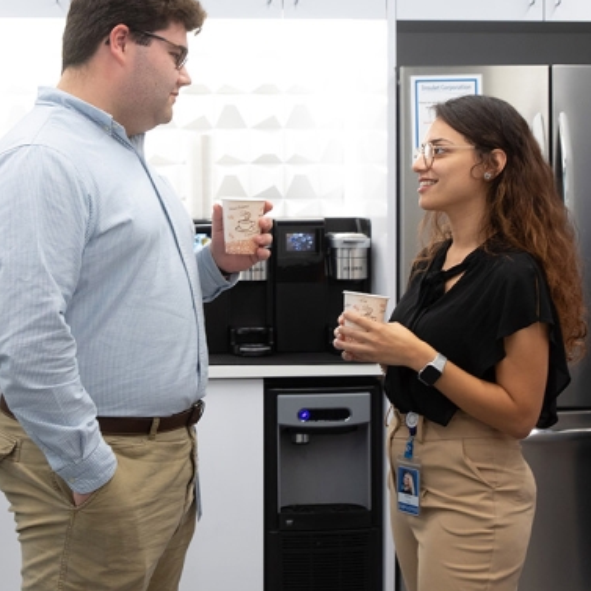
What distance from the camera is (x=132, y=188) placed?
1652mm

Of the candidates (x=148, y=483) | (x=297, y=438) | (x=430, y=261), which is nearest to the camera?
(x=148, y=483)

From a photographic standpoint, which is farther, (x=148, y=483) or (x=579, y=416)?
(x=579, y=416)

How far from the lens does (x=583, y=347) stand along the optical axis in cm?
203

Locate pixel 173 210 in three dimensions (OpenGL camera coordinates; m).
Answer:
(-0.23, 0.16, -1.79)

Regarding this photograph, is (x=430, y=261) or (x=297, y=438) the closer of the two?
(x=430, y=261)

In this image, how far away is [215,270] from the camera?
2.06 m

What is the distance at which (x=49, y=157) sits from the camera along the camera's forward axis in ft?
4.97

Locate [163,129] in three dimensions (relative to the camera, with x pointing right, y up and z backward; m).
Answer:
(-0.49, 0.61, -3.56)

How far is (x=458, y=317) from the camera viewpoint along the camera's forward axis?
1.76 metres

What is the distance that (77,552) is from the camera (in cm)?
158

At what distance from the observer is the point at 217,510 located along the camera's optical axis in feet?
10.4

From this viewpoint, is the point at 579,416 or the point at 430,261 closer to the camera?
the point at 430,261

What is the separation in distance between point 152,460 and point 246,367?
1499 mm

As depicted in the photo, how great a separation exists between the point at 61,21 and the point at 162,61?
175 centimetres

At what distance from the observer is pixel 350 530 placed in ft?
10.7

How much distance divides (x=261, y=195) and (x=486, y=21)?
102 cm

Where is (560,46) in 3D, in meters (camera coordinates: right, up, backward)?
(1.03, 0.97, -3.83)

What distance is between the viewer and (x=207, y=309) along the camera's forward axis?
3357 millimetres

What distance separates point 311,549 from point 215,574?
1.05 ft

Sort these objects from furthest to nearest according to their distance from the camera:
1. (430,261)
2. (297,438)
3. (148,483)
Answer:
(297,438), (430,261), (148,483)

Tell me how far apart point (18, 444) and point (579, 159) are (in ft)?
7.06

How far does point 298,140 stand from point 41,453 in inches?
89.4
